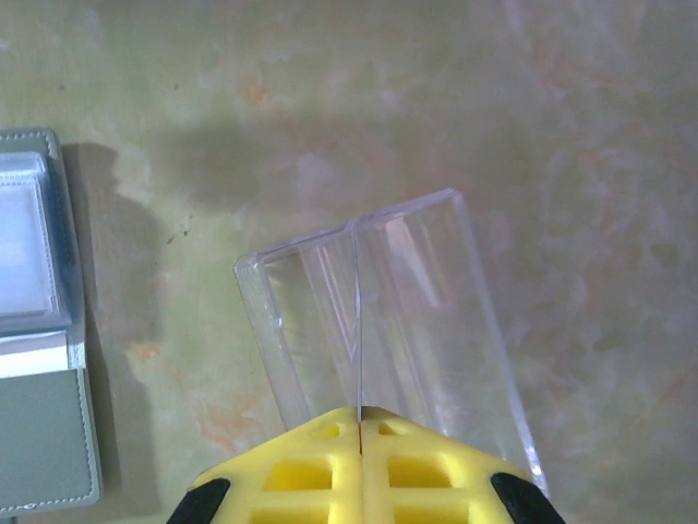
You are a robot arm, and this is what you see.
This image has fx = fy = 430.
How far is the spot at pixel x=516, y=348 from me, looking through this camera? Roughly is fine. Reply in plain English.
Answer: The camera sees the spot at pixel x=516, y=348 at a depth of 196 millimetres.
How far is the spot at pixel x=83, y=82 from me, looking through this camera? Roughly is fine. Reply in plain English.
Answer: The range from the camera to the spot at pixel x=83, y=82 is 180 millimetres.
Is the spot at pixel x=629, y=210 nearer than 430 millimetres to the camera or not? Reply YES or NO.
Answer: YES
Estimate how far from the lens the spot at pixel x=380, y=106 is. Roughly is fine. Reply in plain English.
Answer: The camera sees the spot at pixel x=380, y=106 at a depth of 189 millimetres.
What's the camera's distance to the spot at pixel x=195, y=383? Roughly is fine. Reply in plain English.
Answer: The scene depth at the spot at pixel x=195, y=383 is 187 millimetres.
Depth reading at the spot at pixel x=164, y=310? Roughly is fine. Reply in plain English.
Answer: From where the picture was taken, the spot at pixel x=164, y=310 is about 185 millimetres away.
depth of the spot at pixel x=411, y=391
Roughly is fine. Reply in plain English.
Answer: Along the camera's viewing axis, the spot at pixel x=411, y=391 is 193 millimetres out.
